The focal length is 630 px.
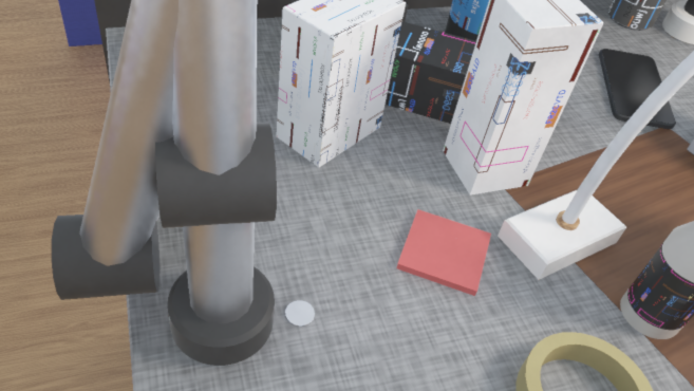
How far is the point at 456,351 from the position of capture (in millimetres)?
514

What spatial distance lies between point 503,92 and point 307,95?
0.589 feet

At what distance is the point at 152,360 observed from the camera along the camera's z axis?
47.5cm

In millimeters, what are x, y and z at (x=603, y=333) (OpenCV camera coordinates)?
(219, 118, 545)

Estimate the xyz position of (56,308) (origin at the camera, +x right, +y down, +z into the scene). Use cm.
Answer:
(-61.6, 23.9, 130.6)

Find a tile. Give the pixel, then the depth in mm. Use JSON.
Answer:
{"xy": [445, 252], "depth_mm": 577}

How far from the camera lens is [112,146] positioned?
362mm

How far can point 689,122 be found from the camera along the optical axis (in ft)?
2.552

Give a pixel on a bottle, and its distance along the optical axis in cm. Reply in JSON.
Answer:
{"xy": [687, 271], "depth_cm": 49.0}

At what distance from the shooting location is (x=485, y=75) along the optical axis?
1.905 ft

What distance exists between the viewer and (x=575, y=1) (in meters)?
0.544

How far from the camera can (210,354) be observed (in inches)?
18.23

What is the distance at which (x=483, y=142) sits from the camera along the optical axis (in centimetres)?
60.1

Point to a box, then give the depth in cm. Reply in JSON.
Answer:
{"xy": [336, 67], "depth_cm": 56.2}
